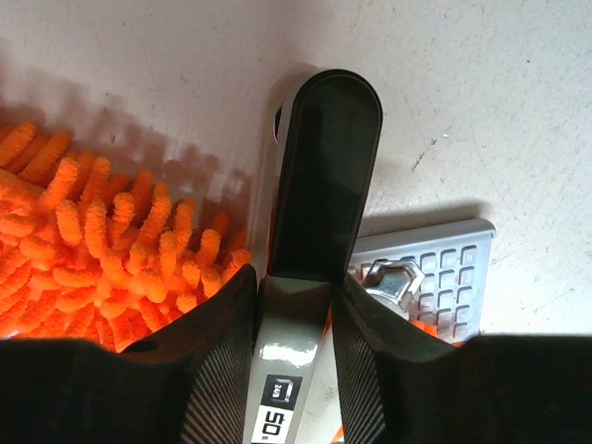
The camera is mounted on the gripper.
(1) Estimate the distance from the camera to the grey keypad at pixel (446, 272). In m, please. Round it.
Solution: 0.20 meters
(2) The black stapler at pixel (322, 188) and the spot at (56, 333): which one is nearer to the camera?
Solution: The black stapler at pixel (322, 188)
(3) Please estimate how far the black stapler at pixel (322, 188) lies from the grey keypad at pixel (446, 272). In m, please. Round it.
Solution: 0.11 meters
(4) What distance is there between the spot at (22, 29) and the spot at (468, 79), in m? Round it.
Solution: 0.18 meters
(5) camera to the spot at (468, 79) distance pls
In m, please. Round it.
Solution: 0.17 meters
(6) Are the camera and the spot at (338, 82) more than 0.2 meters apart?
Solution: No
